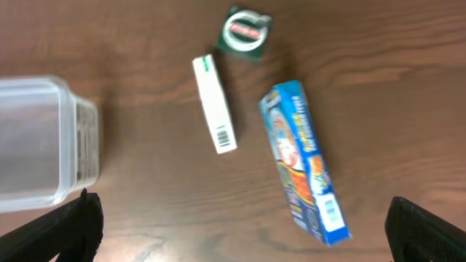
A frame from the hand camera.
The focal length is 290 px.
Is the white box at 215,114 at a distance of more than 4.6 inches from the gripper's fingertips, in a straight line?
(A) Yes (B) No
A
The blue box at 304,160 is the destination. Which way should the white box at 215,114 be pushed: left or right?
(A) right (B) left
A
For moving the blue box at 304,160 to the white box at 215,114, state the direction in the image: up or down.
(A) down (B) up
B
